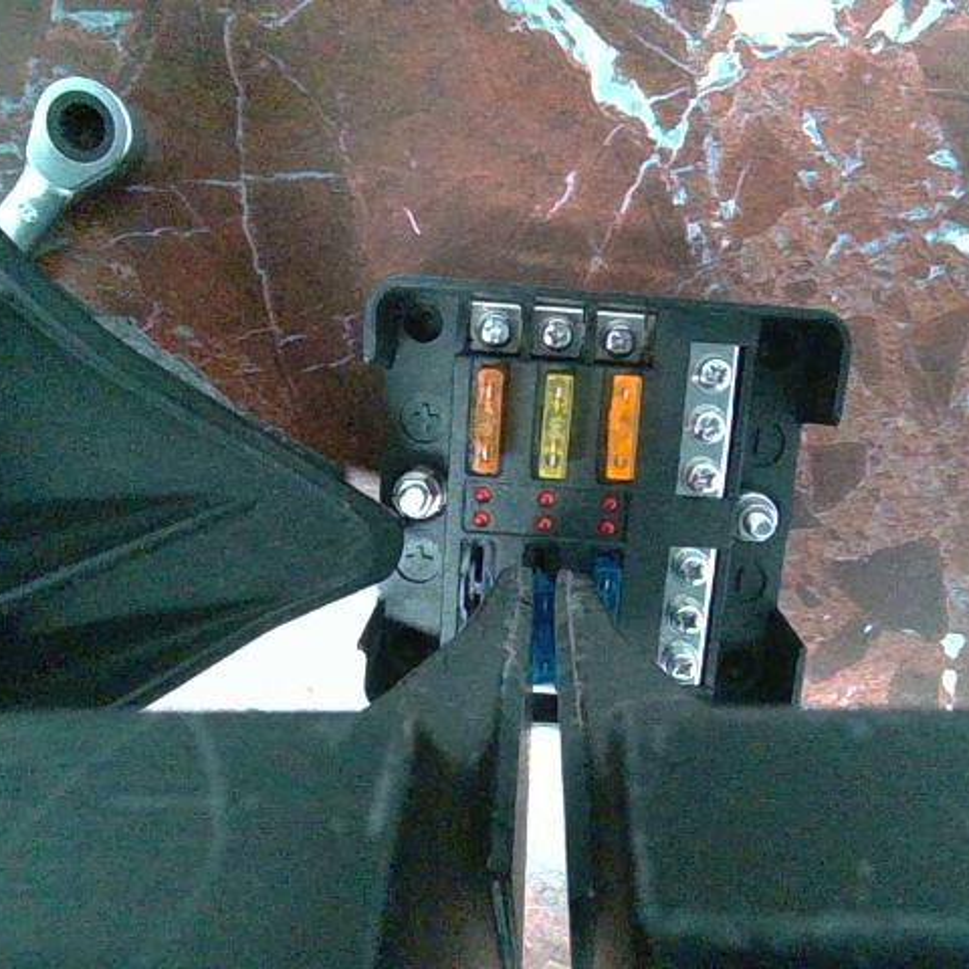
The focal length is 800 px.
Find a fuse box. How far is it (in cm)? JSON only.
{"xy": [600, 435], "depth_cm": 15.1}
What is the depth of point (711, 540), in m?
0.156
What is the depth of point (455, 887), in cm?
6.1
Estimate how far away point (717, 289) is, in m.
0.172
